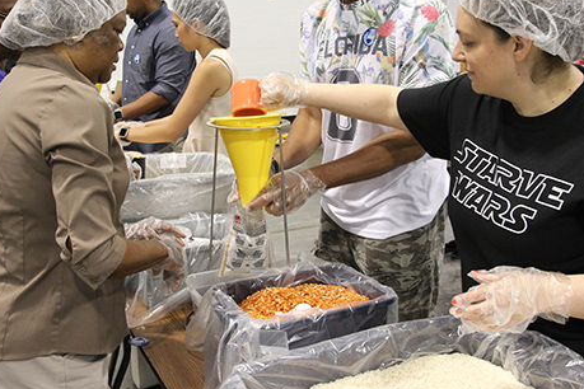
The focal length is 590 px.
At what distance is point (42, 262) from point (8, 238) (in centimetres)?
8

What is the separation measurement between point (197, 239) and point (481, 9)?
1.32m

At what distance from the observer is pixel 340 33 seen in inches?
65.7

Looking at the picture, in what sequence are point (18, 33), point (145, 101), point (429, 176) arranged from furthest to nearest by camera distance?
1. point (145, 101)
2. point (429, 176)
3. point (18, 33)

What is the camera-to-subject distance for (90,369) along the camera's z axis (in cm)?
134

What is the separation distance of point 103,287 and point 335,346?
55 cm

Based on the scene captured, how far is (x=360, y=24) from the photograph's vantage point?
5.31ft

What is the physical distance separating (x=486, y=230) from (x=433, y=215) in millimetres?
570

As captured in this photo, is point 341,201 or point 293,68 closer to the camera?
point 341,201

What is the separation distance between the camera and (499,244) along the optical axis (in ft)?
3.59

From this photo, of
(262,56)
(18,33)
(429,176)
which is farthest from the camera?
(262,56)

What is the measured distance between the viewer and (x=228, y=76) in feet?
8.38

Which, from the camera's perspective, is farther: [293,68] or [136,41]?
[293,68]

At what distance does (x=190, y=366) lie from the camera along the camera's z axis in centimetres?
158

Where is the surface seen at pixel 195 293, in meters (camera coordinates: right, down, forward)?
(-0.23, 0.24, 1.48)

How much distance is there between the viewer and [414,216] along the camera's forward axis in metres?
1.65

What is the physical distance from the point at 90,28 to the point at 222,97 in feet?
4.39

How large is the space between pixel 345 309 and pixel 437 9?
2.77 feet

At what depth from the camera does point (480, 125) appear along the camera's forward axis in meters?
1.17

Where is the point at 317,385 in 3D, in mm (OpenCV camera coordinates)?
(46, 337, 1064)

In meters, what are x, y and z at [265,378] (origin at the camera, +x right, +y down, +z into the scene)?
(-0.04, 0.31, 1.02)

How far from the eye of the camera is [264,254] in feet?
5.20
